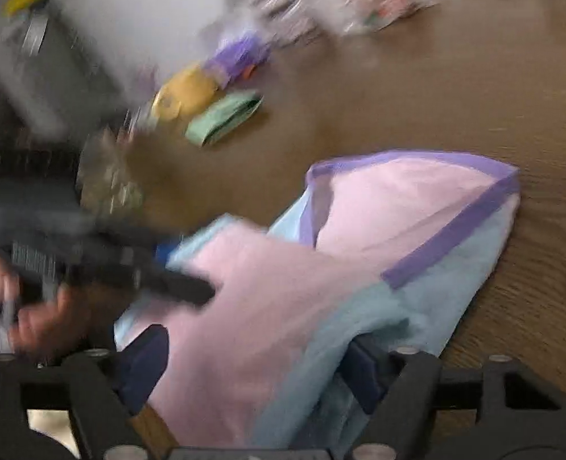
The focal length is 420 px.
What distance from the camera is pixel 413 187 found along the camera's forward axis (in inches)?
10.54

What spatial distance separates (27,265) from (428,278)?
0.231 meters

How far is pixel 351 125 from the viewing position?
1.351 ft

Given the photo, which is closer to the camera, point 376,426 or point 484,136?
point 376,426

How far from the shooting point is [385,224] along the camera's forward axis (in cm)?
25.8

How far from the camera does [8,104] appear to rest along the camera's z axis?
2.991 metres

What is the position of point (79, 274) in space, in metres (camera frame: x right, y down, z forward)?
(-0.115, 0.025, 0.222)

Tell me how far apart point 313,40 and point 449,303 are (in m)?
0.813

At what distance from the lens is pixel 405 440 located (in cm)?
6.2

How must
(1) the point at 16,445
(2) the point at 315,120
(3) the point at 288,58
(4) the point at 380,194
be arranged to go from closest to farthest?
(1) the point at 16,445 → (4) the point at 380,194 → (2) the point at 315,120 → (3) the point at 288,58

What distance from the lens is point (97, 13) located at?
2280mm

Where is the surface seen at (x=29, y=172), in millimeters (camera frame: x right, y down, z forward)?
(-192, -45, 282)

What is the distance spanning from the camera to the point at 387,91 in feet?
1.431

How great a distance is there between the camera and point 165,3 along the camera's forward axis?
1.618m

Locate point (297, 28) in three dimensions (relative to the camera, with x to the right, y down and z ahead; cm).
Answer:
(4.3, -50.7, 99.3)

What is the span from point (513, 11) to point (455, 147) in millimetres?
340

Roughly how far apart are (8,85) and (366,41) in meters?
3.490

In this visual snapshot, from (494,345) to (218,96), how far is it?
820mm

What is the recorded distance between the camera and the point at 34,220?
0.248 m

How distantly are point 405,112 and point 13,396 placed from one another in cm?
37.6

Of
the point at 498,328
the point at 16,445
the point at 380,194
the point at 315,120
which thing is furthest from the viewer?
the point at 315,120

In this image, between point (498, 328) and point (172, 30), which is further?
point (172, 30)

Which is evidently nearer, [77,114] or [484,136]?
[484,136]
